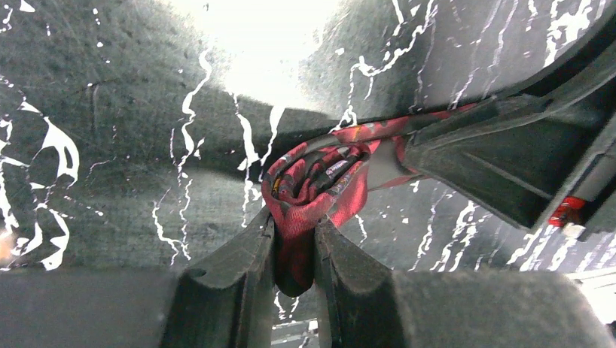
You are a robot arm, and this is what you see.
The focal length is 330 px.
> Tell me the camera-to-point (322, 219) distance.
around 0.124 meters
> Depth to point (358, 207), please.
around 0.174 meters
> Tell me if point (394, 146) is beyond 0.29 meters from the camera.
no
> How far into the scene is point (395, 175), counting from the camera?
around 0.229 meters
